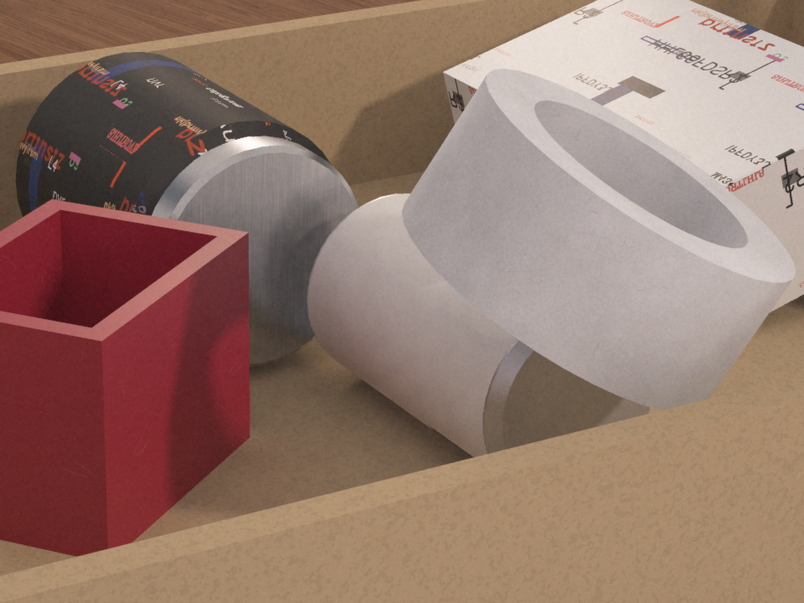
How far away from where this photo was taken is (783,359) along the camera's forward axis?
964mm

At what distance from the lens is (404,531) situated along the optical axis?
0.70 meters

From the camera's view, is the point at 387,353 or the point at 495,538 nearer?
the point at 495,538

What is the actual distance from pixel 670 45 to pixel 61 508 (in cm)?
36.7

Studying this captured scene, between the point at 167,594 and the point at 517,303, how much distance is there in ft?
0.49

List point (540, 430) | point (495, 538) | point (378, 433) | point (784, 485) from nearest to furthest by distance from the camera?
point (495, 538)
point (784, 485)
point (540, 430)
point (378, 433)

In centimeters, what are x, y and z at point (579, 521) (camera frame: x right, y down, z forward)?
(4.8, 6.0, 73.0)

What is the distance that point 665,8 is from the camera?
3.588 ft

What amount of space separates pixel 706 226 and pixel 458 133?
0.09 meters

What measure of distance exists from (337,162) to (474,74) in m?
0.08

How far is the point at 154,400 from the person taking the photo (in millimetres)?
824

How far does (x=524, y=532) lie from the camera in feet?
2.36

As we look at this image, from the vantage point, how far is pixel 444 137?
1145 mm

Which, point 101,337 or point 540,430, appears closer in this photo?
point 101,337

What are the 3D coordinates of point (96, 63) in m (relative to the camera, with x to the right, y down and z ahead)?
(-0.113, -0.088, 0.991)

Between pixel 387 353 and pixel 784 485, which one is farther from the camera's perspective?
pixel 387 353

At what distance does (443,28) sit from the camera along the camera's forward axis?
1126mm

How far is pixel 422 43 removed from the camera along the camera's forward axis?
112.3cm

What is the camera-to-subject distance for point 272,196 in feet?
3.02

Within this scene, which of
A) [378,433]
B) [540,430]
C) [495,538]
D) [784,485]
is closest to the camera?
[495,538]

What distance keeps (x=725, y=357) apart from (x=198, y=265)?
17.1 cm

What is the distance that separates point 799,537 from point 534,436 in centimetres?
10.0

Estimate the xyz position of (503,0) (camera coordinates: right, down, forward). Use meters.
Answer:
(0.043, -0.128, 1.137)
